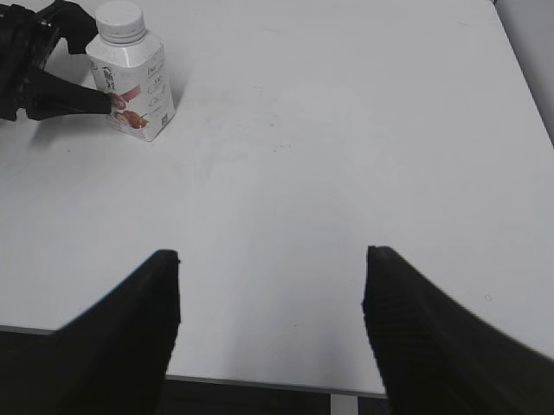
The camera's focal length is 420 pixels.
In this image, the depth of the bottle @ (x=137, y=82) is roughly 39.3 centimetres.
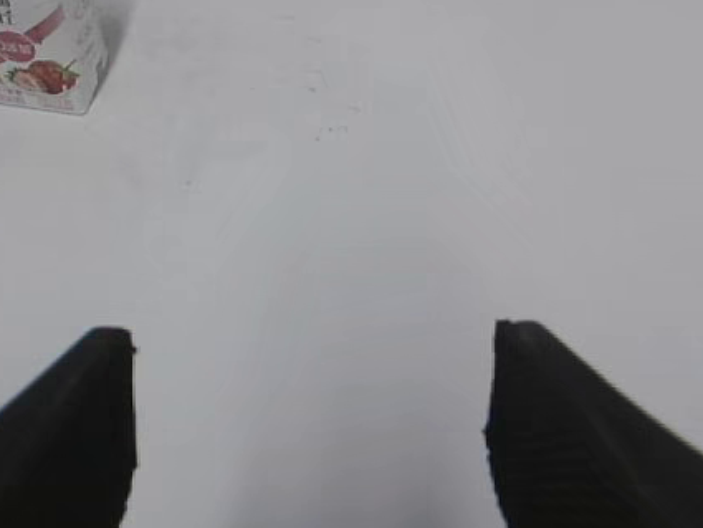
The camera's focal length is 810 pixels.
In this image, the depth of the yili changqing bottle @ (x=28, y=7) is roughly 37.8 centimetres.
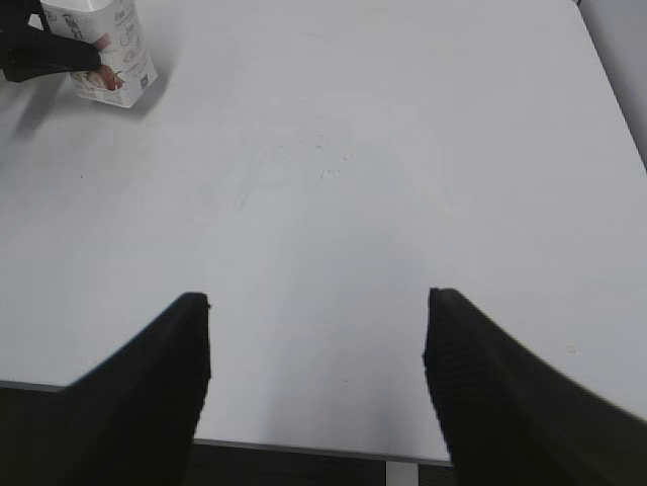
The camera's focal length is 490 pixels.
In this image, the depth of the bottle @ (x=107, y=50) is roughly 40.6 centimetres.
